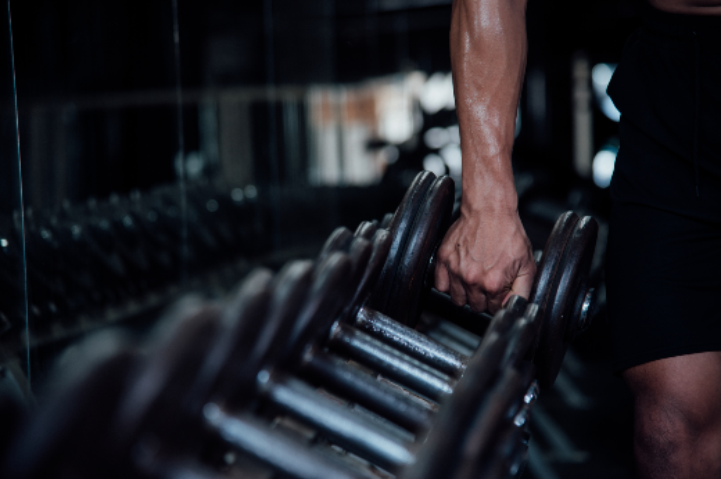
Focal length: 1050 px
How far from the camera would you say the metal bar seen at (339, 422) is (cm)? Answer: 81.7 cm.
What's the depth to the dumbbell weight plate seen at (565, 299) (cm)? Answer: 105.3 cm.
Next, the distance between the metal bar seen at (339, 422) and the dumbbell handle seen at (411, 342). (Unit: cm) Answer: 19.3 cm.
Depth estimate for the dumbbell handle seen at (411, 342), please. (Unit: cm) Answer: 99.3 cm.
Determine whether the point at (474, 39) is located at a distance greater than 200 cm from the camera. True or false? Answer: False.
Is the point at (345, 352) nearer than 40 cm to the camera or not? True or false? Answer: False.
